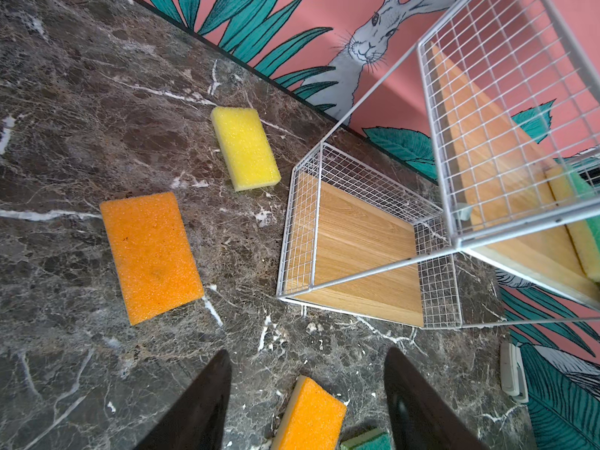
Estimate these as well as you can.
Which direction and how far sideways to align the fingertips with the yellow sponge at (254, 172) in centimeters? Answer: 7.4 left
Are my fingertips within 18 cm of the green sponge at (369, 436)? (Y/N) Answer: N
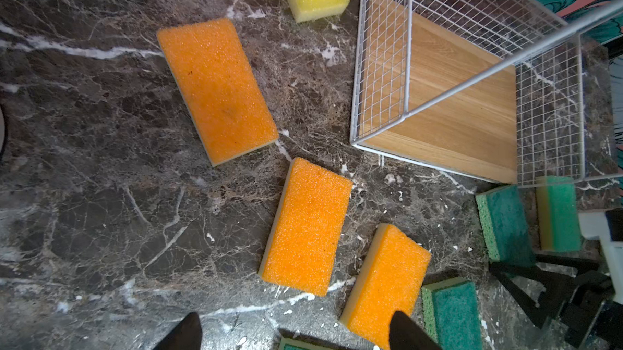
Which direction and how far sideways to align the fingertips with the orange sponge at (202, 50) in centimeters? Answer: 8.2 left
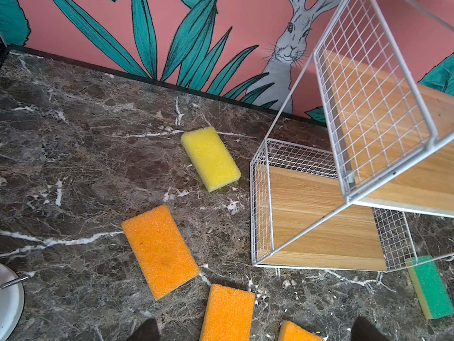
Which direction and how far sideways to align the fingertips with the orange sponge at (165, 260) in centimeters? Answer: 12.9 left
